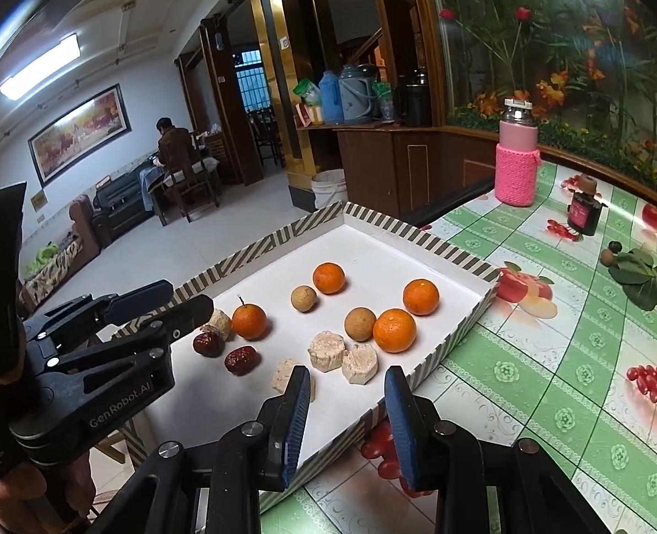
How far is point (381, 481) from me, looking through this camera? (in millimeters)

Roughly 139 mm.

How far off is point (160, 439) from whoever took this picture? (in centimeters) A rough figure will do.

Roughly 17 cm.

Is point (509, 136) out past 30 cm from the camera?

Yes.

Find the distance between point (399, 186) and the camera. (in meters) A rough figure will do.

Roughly 1.47 m.

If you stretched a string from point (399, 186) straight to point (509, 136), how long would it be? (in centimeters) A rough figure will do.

Roughly 115 cm.

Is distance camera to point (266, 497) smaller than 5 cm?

No.

